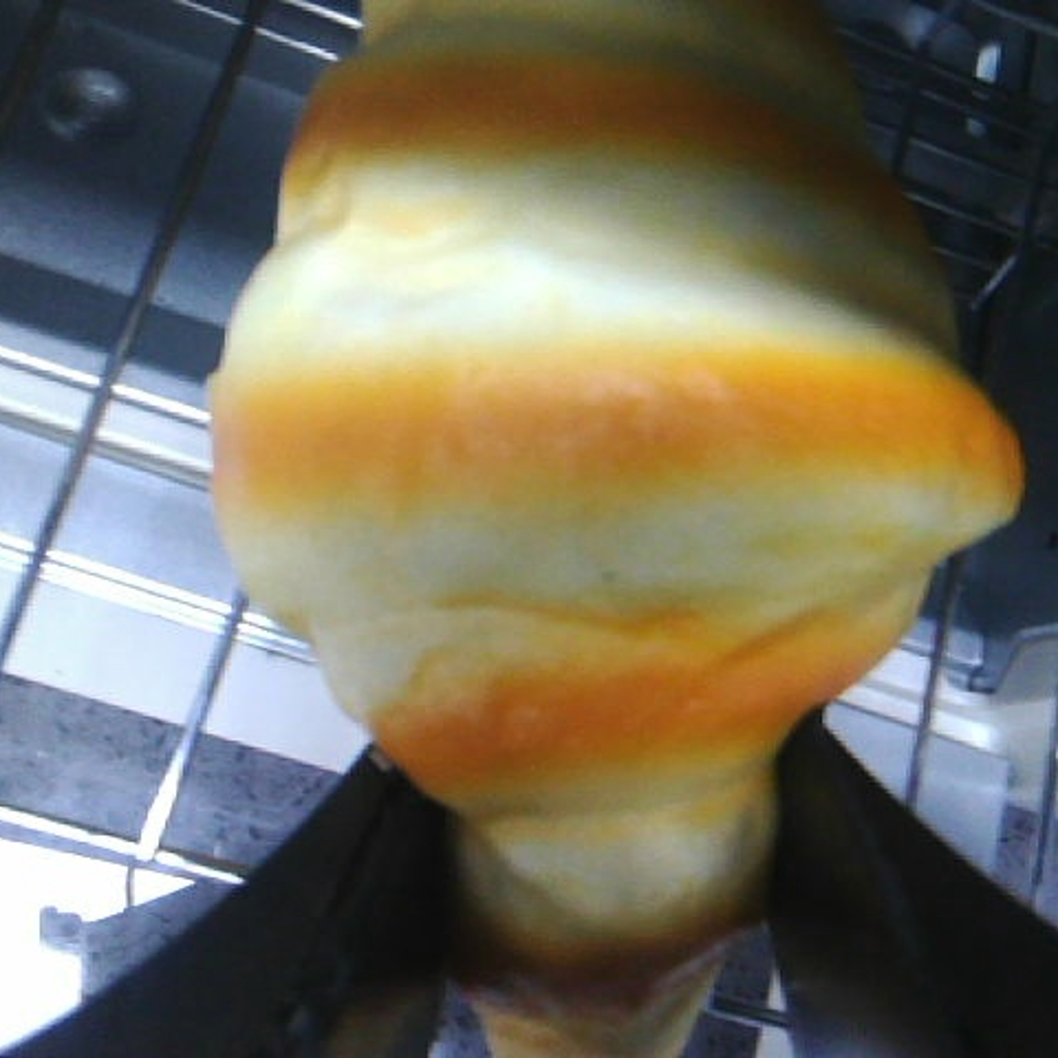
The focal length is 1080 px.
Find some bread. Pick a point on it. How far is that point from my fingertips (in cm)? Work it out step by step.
Where the fingertips would meet: at (605, 801), depth ≈ 11.7 cm
Bread: at (607, 441), depth ≈ 8.3 cm
Forward = object depth − fingertip depth = 8.3 − 11.7 = -3.4 cm
Right of the fingertips ≈ -0.1 cm
Down from the fingertips ≈ -3.7 cm
Total distance = √(forward² + right² + down²) = √((-3.4)² + (-0.1)² + (-3.7)²) = 5.0 cm
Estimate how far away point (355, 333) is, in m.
0.089
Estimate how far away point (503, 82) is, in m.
0.092
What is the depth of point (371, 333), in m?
0.088
